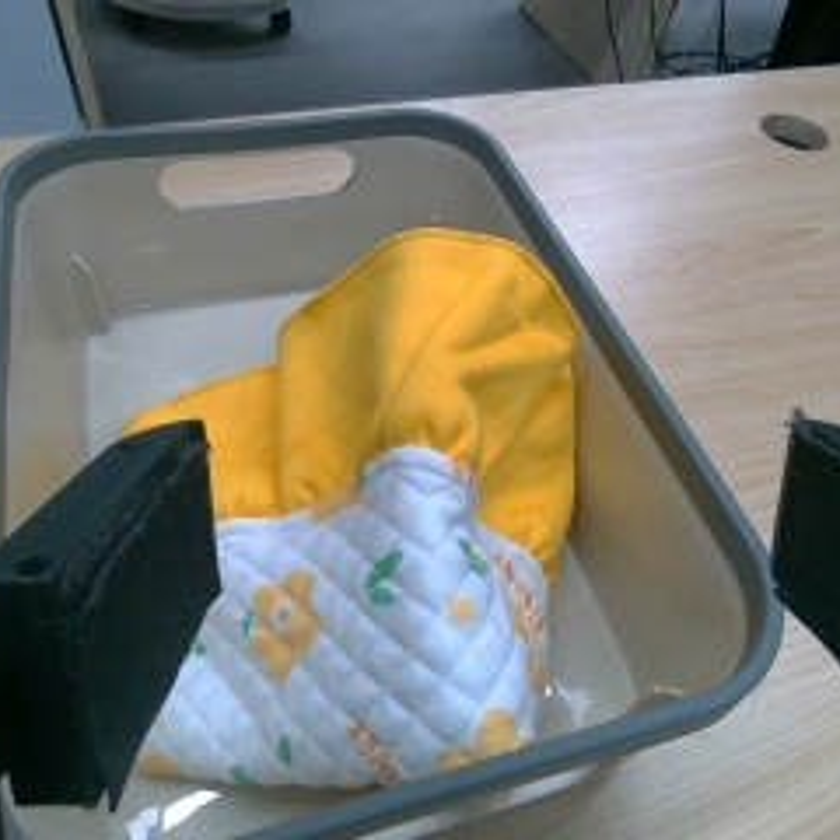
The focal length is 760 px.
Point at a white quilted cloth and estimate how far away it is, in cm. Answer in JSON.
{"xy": [362, 673], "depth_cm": 19.2}
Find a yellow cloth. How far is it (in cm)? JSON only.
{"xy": [428, 344], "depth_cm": 21.5}
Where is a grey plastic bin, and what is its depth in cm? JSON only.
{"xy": [162, 246], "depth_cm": 33.5}
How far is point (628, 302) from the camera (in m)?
0.40
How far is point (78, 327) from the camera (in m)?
0.33
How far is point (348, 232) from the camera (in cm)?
36.1
